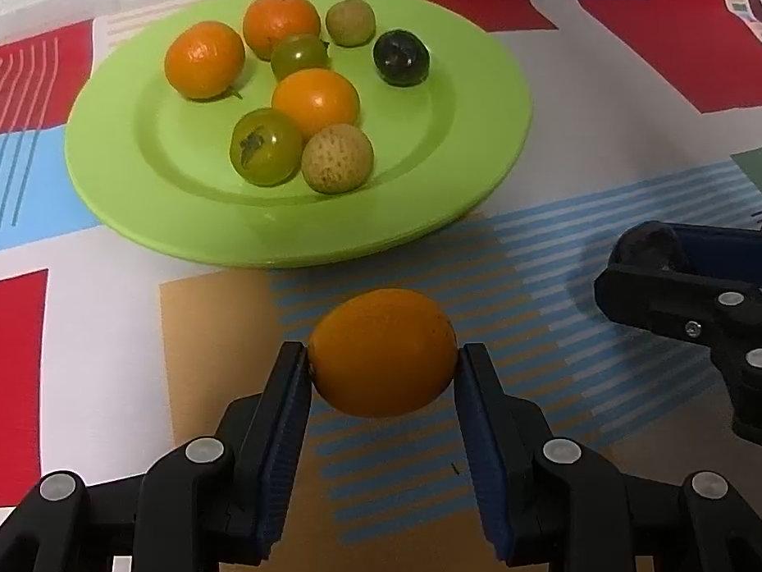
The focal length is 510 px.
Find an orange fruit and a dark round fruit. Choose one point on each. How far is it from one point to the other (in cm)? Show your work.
Orange fruit: pixel (381, 354), depth ≈ 10.3 cm
Dark round fruit: pixel (399, 55), depth ≈ 22.9 cm
Offset in the image plane ≈ 10.8 cm
Depth offset = 22.9 − 10.3 = 12.6 cm
Straight-line distance = √(offset in the image plane² + depth offset²) = √(10.8² + 12.6²) = 16.6 cm
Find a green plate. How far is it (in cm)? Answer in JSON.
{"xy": [143, 151], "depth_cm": 19.9}
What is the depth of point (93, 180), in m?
0.175
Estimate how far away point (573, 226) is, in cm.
19.4
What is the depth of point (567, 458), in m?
0.074
